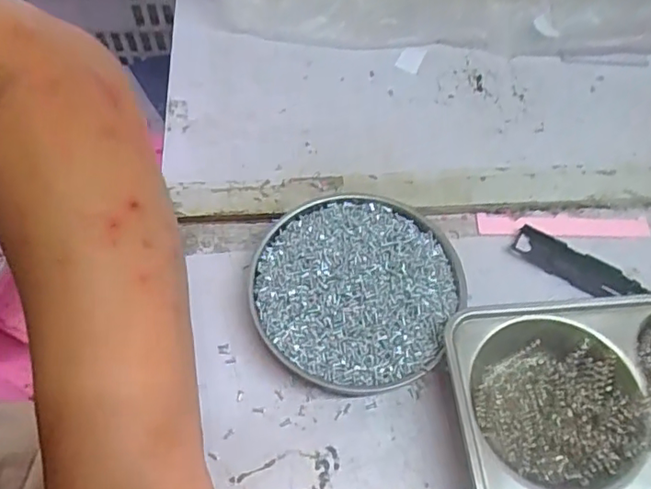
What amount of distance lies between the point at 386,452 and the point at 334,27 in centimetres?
33.3

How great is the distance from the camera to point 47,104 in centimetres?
24.9

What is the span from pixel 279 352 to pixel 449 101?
255 mm

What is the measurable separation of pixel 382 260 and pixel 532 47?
0.261 metres

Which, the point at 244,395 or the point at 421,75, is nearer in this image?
the point at 244,395

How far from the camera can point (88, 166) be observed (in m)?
0.249

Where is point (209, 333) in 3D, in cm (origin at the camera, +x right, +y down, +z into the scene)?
(-7.4, 5.7, 37.3)

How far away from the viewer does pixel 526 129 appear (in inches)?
18.07

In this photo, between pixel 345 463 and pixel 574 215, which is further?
pixel 574 215

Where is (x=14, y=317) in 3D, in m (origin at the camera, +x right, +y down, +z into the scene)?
(-0.430, 0.101, 0.807)

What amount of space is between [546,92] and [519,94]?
2.3 cm

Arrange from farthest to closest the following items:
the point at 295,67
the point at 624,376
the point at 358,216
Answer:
the point at 295,67, the point at 358,216, the point at 624,376

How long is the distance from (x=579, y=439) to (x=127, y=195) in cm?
27.2

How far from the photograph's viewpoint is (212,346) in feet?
1.212

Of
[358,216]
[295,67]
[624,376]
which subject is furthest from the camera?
[295,67]

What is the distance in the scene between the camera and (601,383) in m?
0.337

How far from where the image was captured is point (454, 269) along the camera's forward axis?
0.381 metres

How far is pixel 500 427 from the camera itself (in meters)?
0.332

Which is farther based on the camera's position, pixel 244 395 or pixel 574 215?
pixel 574 215

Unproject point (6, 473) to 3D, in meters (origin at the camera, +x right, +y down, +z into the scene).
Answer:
(-0.215, 0.155, 0.393)

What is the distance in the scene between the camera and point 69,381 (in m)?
0.218

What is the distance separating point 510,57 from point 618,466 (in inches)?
13.29

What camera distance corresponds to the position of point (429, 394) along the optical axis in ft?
1.178
